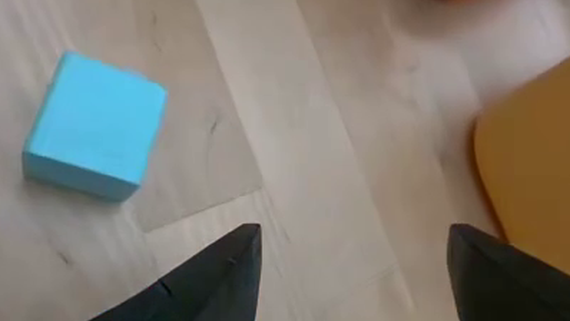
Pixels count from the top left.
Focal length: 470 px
(1) Determine whether point (549, 26) is positioned at a distance of less than 10 cm from the camera. Return a boolean.
Solution: False
(2) I want the one farther from the camera, point (251, 158) or point (400, 53).
Solution: Point (400, 53)
(3) Is point (159, 32) nearer the camera than point (418, 291), or is it the reverse?
Solution: Point (159, 32)
